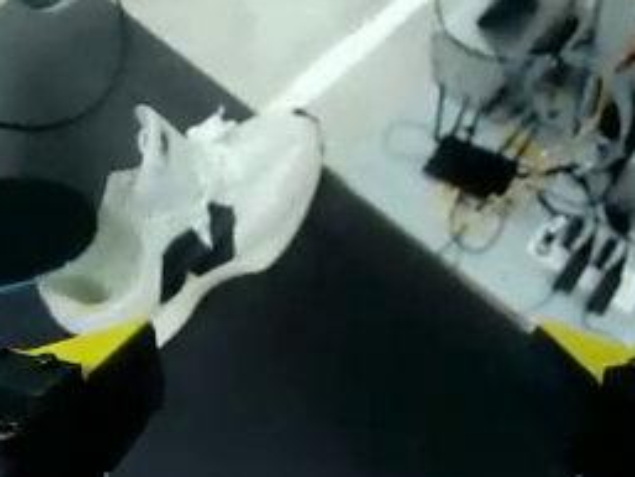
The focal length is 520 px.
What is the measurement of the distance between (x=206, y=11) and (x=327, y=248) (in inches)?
66.27

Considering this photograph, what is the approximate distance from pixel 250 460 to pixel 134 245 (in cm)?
20.3

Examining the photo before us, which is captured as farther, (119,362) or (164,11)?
(164,11)

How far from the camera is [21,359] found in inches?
3.14

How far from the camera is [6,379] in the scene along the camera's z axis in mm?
73

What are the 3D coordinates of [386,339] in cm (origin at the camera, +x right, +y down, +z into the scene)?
(5.5, 8.4, 42.2)

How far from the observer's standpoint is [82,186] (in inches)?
21.99

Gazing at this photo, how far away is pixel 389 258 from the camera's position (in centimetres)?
45.1

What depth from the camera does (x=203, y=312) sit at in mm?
465

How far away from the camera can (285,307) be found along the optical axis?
45.2 cm

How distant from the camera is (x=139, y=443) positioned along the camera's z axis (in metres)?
0.42

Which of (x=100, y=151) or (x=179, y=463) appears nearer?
(x=179, y=463)

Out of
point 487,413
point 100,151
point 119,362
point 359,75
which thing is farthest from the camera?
point 359,75

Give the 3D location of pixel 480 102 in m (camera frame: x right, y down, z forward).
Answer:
(0.389, -0.315, 1.167)

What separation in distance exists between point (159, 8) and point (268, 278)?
1842 mm

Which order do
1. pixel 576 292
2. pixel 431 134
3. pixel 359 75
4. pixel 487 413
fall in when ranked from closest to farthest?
pixel 487 413 → pixel 576 292 → pixel 431 134 → pixel 359 75

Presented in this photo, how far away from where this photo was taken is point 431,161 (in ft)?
3.93

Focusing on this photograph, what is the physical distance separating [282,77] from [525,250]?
0.95 m

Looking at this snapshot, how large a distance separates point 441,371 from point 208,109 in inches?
14.73

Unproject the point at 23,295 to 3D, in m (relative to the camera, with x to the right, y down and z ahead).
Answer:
(-0.322, 0.077, 0.512)

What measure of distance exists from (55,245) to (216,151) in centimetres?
16.0

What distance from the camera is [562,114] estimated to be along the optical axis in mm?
1141

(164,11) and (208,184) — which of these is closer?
(208,184)
